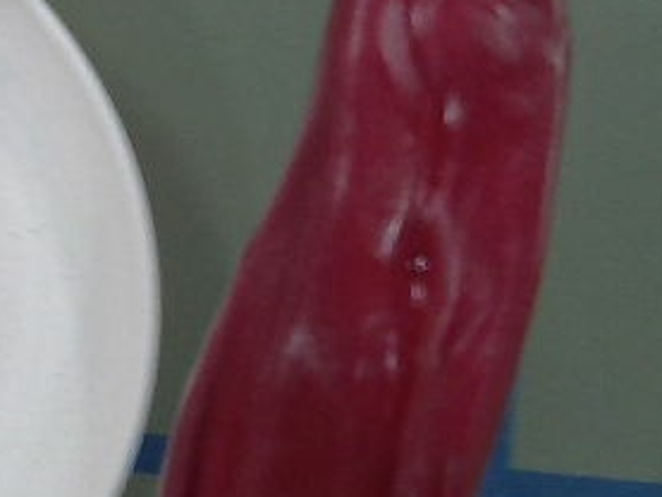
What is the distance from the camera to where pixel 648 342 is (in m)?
0.273

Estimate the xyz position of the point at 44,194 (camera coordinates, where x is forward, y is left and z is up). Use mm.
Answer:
(252, 66, 12)

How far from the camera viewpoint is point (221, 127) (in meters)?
0.255

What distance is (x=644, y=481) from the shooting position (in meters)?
0.276

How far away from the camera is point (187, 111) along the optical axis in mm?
254

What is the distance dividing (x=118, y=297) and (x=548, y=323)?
10.2 cm

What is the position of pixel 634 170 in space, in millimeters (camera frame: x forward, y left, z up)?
(269, -71, 19)

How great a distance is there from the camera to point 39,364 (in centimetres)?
25.6

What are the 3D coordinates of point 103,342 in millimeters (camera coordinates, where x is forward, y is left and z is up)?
(253, 52, -22)

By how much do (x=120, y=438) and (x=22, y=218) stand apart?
2.19 inches

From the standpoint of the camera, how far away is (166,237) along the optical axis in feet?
0.846

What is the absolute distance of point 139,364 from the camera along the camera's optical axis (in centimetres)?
24.9

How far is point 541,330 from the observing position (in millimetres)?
271

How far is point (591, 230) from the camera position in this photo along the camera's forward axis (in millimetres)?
269
